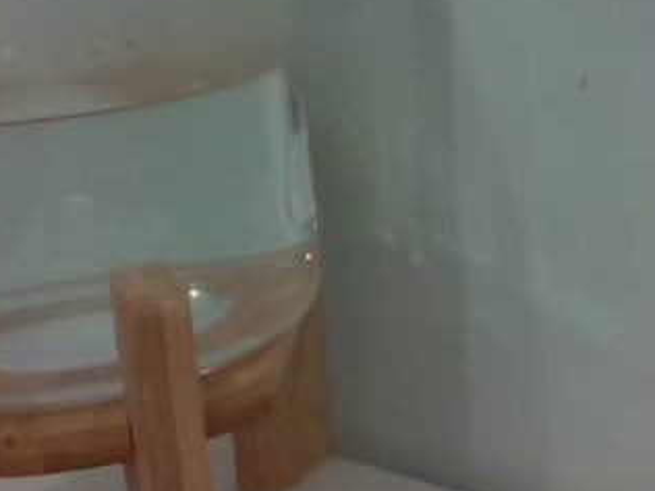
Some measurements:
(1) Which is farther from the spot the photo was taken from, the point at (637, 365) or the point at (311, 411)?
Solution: Of the point at (637, 365) and the point at (311, 411), the camera is farther from the point at (311, 411).
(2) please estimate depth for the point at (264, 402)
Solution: The point at (264, 402) lies at roughly 362 mm from the camera.
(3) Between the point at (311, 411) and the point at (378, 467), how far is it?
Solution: Straight-line distance, the point at (378, 467) to the point at (311, 411): 40 mm.
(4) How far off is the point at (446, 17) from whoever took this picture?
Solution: The point at (446, 17) appears at a camera distance of 438 mm.
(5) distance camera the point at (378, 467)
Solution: In this image, the depth of the point at (378, 467) is roughly 530 mm.
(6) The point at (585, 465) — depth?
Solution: The point at (585, 465) sits 469 mm from the camera.
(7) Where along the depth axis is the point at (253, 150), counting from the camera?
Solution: Along the camera's viewing axis, the point at (253, 150) is 370 mm out.
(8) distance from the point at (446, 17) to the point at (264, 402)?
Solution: From the point at (446, 17) to the point at (264, 402) it is 159 mm.
